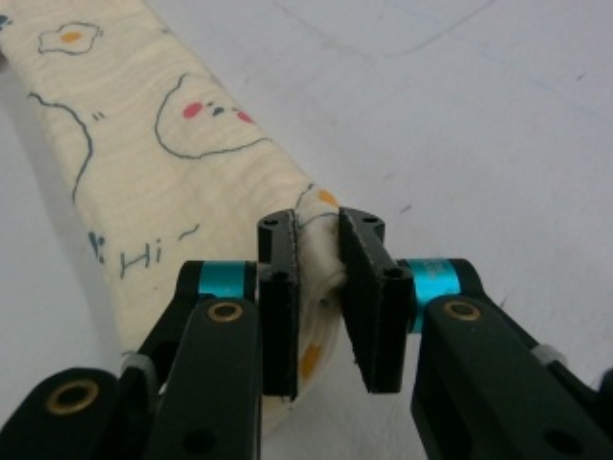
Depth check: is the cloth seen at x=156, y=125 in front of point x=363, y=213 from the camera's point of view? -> no
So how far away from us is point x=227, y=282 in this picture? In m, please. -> The depth is 0.080 m.
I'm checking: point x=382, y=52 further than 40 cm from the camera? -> no
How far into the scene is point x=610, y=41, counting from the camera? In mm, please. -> About 172 mm.
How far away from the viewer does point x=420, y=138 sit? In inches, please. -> Looks like 6.3 in.
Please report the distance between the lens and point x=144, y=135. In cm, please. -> The camera is 14.8 cm from point x=144, y=135.
